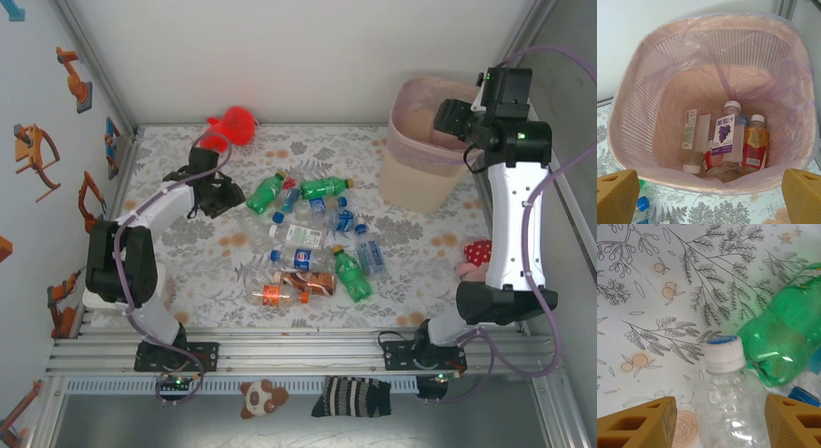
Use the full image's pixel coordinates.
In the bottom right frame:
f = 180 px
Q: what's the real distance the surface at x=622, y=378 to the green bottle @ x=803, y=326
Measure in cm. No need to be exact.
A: 15
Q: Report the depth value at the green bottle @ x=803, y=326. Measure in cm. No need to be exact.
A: 14
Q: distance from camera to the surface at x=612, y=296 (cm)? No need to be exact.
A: 14
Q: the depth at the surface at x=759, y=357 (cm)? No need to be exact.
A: 14
